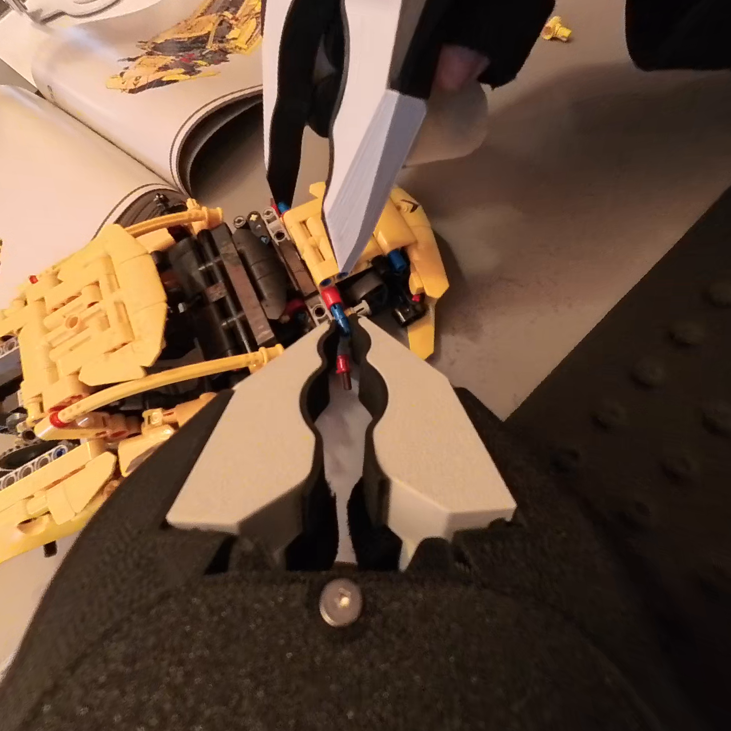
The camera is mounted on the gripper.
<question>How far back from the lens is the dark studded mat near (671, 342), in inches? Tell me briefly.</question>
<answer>The depth of the dark studded mat near (671, 342) is 5.5 inches.</answer>
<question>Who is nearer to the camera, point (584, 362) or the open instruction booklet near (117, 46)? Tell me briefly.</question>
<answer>Of point (584, 362) and the open instruction booklet near (117, 46), nearest the camera position is point (584, 362).</answer>
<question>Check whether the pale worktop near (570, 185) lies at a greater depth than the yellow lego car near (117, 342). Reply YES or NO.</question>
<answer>YES</answer>
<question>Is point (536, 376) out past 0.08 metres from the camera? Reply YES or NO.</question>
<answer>YES</answer>
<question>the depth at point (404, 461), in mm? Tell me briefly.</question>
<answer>Seen from the camera, point (404, 461) lies at a depth of 76 millimetres.</answer>
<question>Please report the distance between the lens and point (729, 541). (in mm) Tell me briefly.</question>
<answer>From the lens, point (729, 541) is about 116 millimetres away.</answer>
